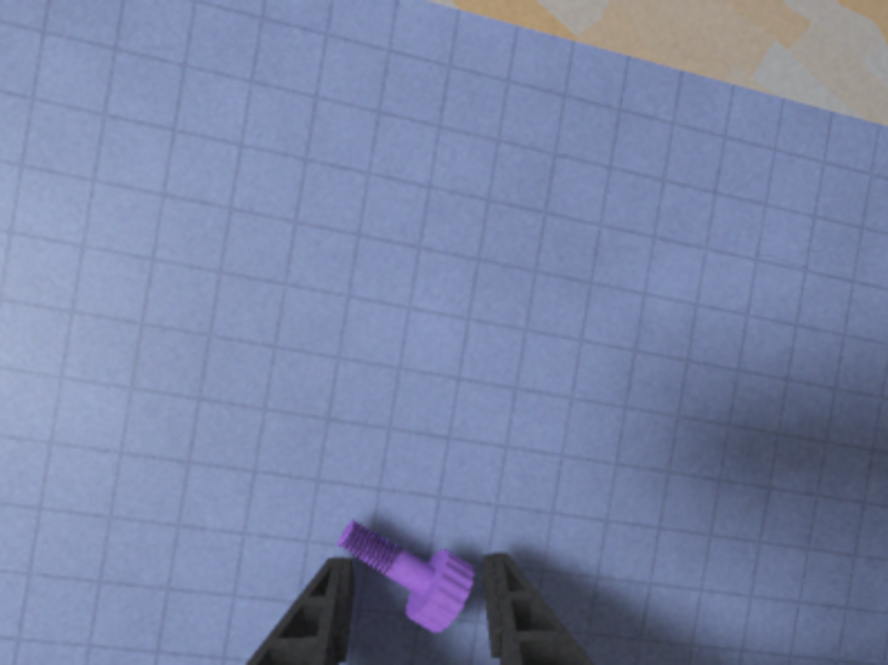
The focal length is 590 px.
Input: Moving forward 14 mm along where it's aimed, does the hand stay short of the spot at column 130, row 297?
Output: Yes
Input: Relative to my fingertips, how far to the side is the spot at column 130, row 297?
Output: About 5.3 cm to the left, I think.
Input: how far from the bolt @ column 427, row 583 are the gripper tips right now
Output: The bolt @ column 427, row 583 is 0.5 cm away.
